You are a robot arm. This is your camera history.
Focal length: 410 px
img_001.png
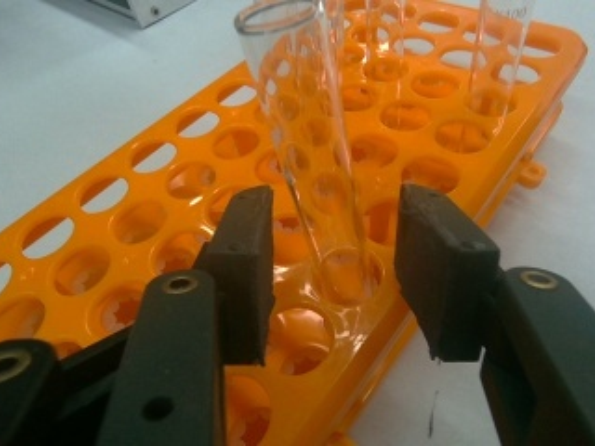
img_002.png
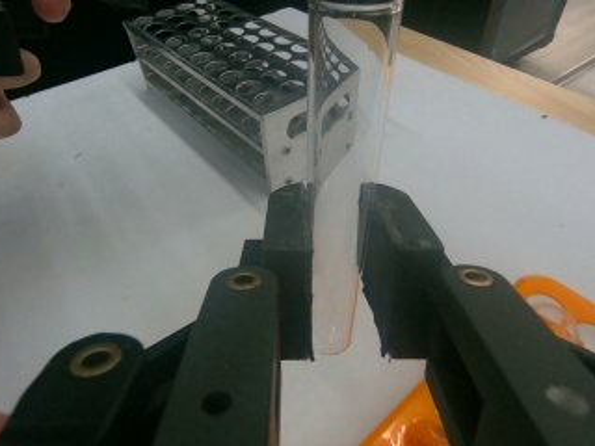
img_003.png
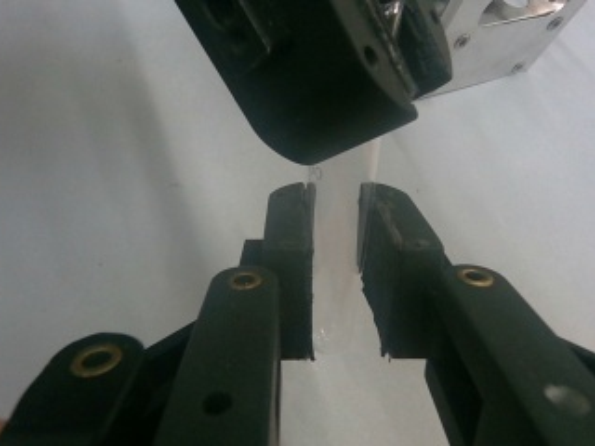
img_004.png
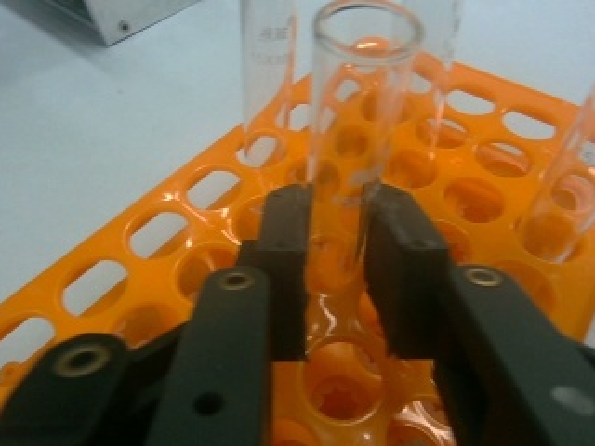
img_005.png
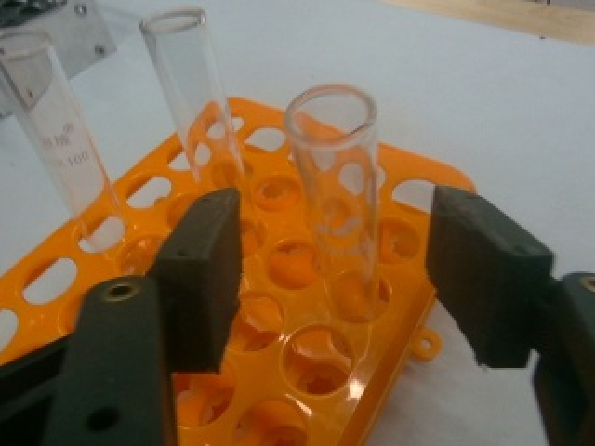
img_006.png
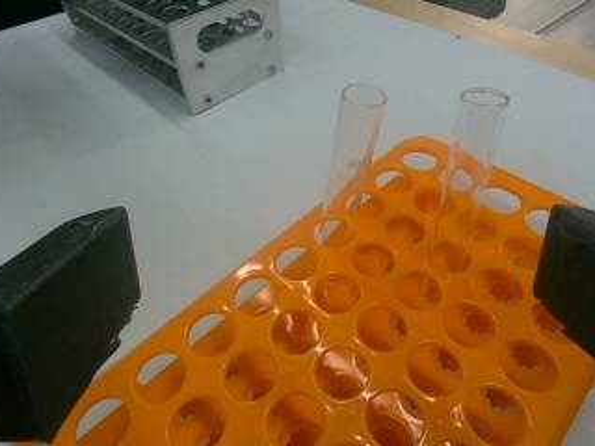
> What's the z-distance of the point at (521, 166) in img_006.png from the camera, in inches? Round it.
11
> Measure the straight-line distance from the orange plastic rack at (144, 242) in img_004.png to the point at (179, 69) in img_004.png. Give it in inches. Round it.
5
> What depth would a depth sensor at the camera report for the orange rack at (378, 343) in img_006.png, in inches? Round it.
6
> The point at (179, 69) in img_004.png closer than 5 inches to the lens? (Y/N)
N
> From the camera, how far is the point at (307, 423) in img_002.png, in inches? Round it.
8
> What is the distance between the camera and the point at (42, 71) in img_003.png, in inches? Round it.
7
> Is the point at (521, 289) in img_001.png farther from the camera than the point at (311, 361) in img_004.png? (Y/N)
N
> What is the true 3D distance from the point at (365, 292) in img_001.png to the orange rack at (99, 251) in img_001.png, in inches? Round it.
3
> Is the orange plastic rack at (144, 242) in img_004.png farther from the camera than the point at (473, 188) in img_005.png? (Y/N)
Y
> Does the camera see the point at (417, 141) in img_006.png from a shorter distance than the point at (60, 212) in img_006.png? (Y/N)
Y
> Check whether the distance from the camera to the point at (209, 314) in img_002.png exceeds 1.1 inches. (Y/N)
Y
